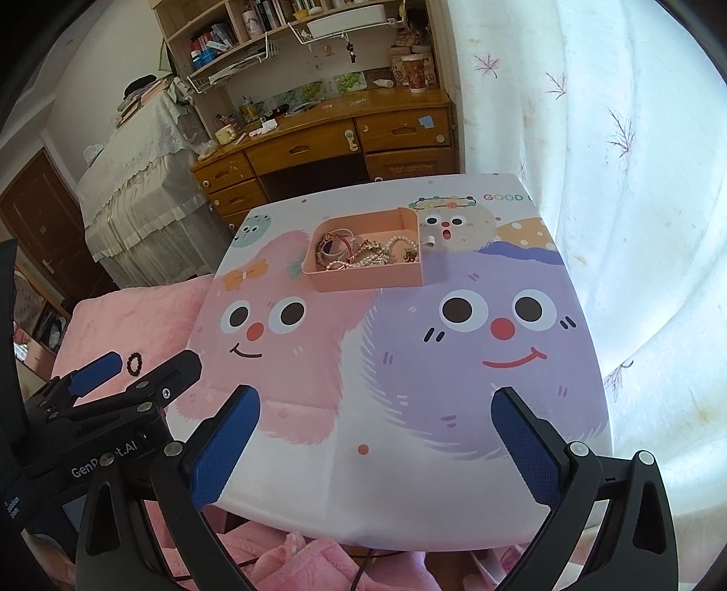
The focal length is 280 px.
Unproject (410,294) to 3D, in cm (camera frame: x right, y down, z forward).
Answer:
(4.8, -2.6, 39.6)

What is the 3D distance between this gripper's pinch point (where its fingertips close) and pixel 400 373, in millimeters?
210

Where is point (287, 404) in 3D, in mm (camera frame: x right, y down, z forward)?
(-117, 120, 341)

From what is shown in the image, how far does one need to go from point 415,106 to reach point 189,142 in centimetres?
113.0

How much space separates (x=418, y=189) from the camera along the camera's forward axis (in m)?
0.54

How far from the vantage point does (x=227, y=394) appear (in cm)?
36.6

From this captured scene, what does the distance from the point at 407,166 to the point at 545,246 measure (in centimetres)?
75.0

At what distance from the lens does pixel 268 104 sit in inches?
45.72

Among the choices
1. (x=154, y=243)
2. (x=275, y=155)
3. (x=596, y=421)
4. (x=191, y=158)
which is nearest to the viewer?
(x=596, y=421)

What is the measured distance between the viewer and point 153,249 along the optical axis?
4.218 ft

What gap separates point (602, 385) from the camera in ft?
0.84

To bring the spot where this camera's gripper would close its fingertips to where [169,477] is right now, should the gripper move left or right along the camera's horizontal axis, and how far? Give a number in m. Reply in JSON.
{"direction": "left", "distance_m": 0.058}

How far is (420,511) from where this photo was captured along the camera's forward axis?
0.784 feet

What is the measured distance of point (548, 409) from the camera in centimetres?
26.5

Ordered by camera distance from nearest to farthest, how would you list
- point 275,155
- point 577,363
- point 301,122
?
point 577,363 → point 301,122 → point 275,155

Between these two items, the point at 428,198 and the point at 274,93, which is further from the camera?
the point at 274,93

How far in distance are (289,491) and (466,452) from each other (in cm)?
21.2

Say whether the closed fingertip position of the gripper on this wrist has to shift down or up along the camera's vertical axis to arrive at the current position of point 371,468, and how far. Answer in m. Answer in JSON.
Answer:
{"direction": "down", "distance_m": 0.137}

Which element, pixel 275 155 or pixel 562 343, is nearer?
pixel 562 343

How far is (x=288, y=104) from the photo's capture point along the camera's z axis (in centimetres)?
117.1

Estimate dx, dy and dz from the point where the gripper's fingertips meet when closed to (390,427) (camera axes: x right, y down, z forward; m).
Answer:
(0.015, 0.094, 0.171)

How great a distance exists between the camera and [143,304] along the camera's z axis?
30.61 inches

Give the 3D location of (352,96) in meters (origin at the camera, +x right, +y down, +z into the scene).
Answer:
(-0.108, -0.999, 1.001)

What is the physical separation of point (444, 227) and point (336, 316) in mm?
240

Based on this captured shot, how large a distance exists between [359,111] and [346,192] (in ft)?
1.60

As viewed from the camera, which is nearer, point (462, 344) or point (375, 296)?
point (462, 344)

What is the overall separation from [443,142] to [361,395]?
3.054 feet
